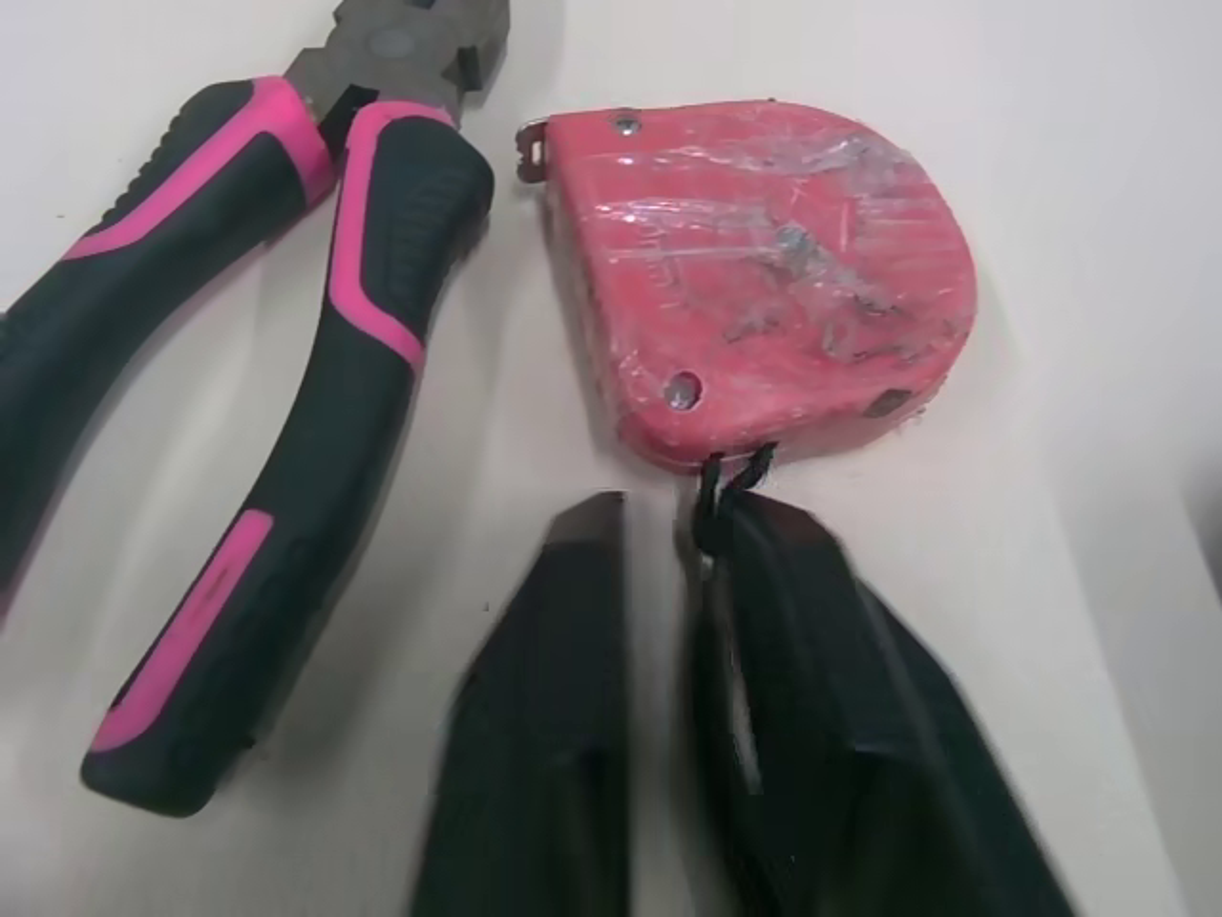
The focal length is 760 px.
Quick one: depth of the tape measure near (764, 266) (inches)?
It's 4.0 inches away.

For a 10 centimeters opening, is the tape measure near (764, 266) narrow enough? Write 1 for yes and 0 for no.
1

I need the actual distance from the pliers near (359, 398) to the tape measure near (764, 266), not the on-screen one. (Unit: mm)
About 56 millimeters.

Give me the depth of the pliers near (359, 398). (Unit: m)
The pliers near (359, 398) sits about 0.092 meters away.

